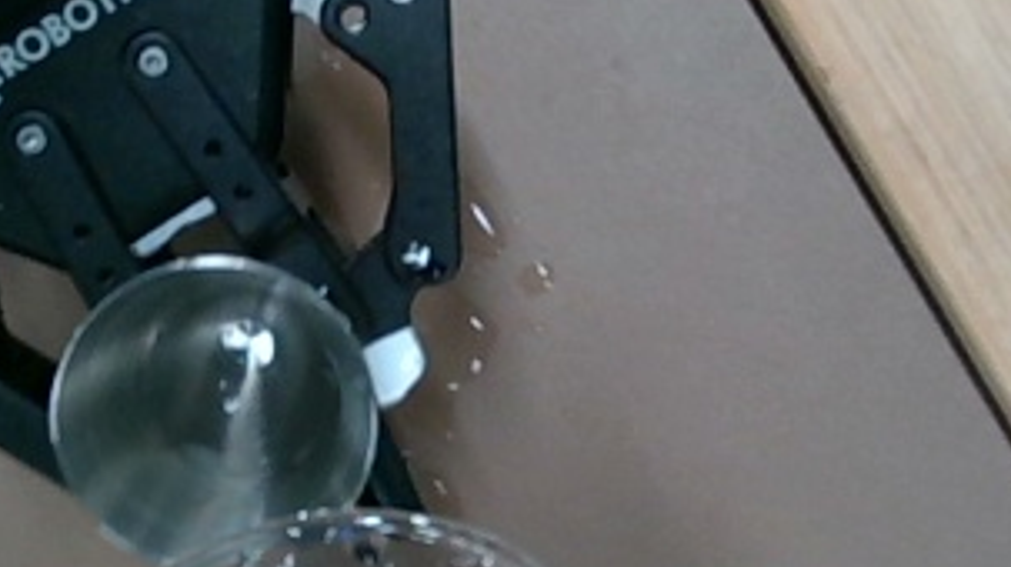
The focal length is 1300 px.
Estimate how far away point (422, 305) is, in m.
0.32
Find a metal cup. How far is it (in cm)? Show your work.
Location: (215, 415)
Edges: (55, 443), (363, 353)
Span in pixels = √((363 − 55)² + (443 − 353)²) = 321 px
Real span ≈ 4.3 cm
Distance = focal length × real span ÷ span in pixels = 1300 × 4.3 ÷ 321 = 17.4 cm
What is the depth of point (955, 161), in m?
0.28
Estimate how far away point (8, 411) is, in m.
0.20
